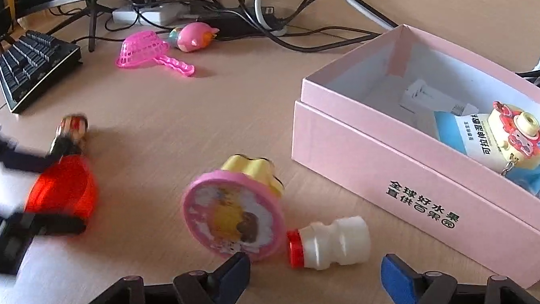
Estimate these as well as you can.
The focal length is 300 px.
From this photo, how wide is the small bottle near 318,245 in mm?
21 mm.

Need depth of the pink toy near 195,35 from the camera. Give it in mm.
319 mm.

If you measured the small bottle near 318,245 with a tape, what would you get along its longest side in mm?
45 mm.

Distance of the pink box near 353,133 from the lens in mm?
169 mm.

